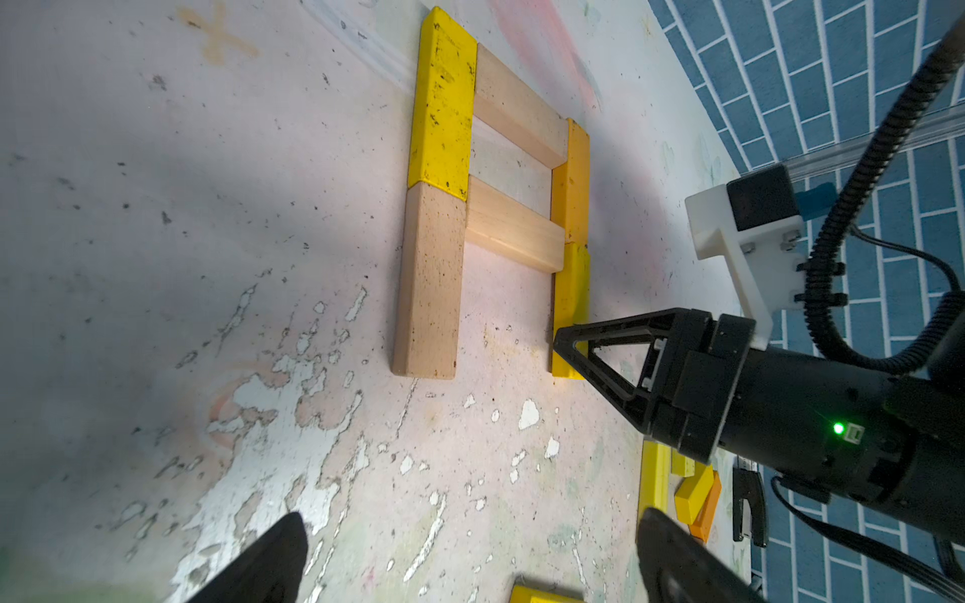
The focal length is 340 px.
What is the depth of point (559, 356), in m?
0.23
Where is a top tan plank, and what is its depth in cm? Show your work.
Location: (516, 109)
Edges: (496, 131), (533, 90)
Span in the image = sqrt((533 - 496)**2 + (131 - 90)**2) = 55 px
Real span ~ 3.8 cm
Distance from the camera = focal length * real span / span in the image = 340 * 3.8 / 55 = 23.5 cm
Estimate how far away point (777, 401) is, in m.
0.15
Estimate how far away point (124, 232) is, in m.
0.11
